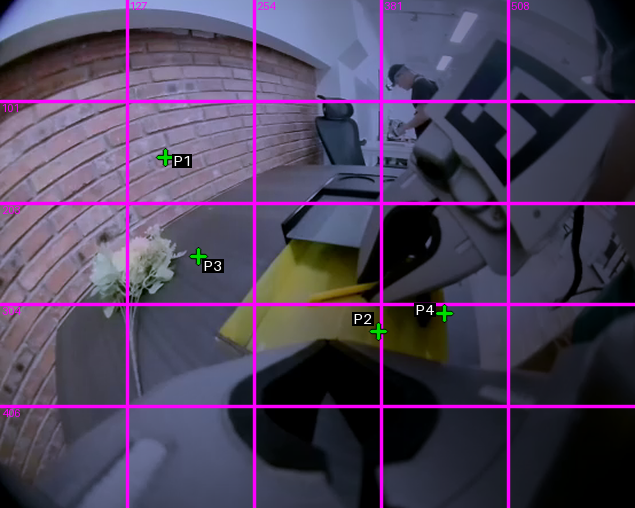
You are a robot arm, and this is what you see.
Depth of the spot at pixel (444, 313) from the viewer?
13.0 centimetres.
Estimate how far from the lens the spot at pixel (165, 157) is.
About 41.8 centimetres from the camera.
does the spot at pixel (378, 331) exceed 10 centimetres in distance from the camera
Yes.
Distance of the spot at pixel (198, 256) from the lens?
32.4 centimetres.
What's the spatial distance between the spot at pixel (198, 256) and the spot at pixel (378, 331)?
roughly 36.0 centimetres
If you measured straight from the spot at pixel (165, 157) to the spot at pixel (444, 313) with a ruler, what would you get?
It comes to 77.2 centimetres.
